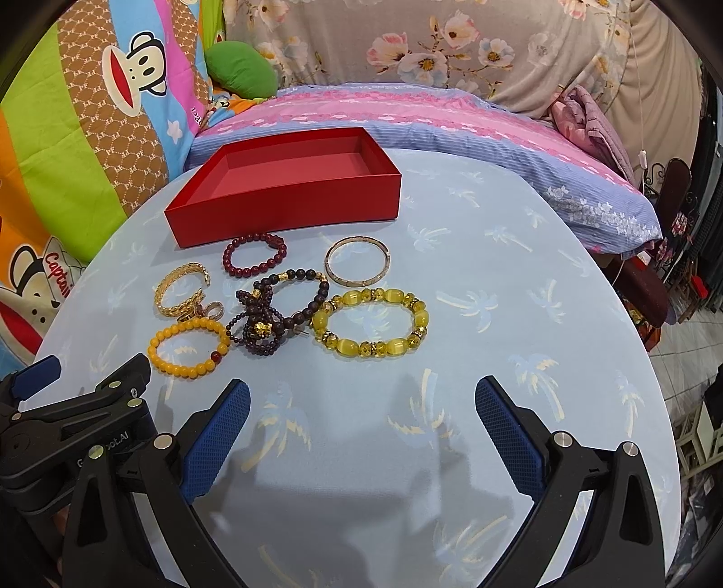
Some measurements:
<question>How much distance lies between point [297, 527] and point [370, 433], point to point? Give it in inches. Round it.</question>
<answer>Straight-line distance, point [297, 527] to point [370, 433]: 3 inches.</answer>
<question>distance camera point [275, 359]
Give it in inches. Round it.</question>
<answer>In camera coordinates, point [275, 359] has a depth of 7 inches.</answer>
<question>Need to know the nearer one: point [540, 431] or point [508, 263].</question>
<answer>In the comparison between point [540, 431] and point [508, 263], the closer to the camera is point [540, 431].</answer>
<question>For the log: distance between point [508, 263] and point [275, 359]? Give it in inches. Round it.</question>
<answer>Measured point to point, point [508, 263] and point [275, 359] are 9 inches apart.</answer>
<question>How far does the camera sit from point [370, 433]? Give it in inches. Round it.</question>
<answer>Point [370, 433] lies at roughly 6 inches from the camera.</answer>
